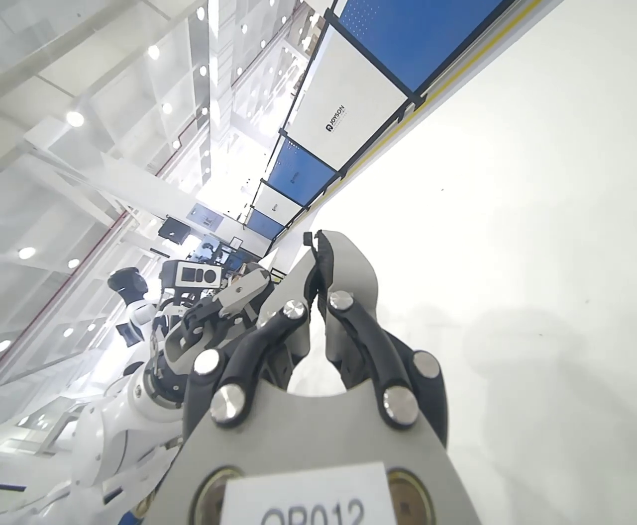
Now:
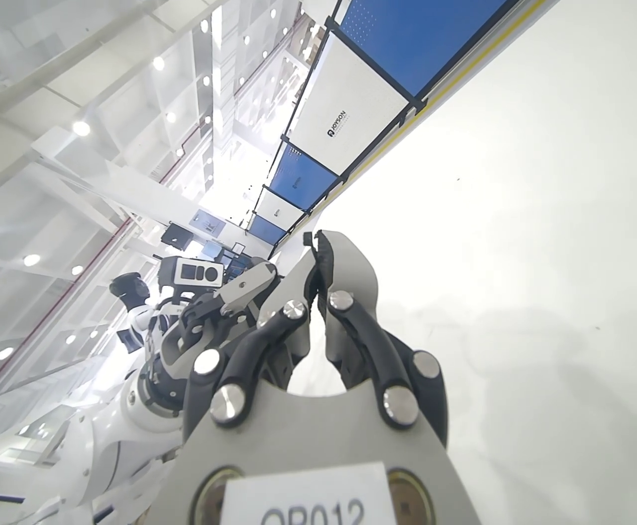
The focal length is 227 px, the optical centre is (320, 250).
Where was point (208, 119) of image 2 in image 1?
[205, 110]
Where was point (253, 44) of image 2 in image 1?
[250, 33]
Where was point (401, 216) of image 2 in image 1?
[392, 222]
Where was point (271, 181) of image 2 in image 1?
[269, 175]
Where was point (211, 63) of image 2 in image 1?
[208, 53]
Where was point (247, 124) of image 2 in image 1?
[244, 116]
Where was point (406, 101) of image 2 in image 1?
[405, 97]
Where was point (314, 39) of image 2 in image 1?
[313, 28]
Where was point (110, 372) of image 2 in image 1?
[109, 365]
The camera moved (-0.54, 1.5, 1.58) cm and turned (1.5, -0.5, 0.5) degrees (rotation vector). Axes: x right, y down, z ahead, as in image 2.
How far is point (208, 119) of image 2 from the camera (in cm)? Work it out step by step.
In image 1: (205, 110)
Lens distortion: small
With the camera's turn undone = (205, 110) rotated by (-1.5, 0.5, -0.5) degrees = (208, 120)
Disparity in y = 120 − 119 = 1 px, too small to triangulate
Depth ≈ 570.1 cm
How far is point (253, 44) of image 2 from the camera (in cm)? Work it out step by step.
In image 1: (250, 33)
Lens distortion: small
With the camera's turn undone = (250, 33) rotated by (-1.5, 0.5, -0.5) degrees = (252, 45)
Disparity in x = 252 − 253 = -1 px, too small to triangulate
Depth ≈ 545.7 cm
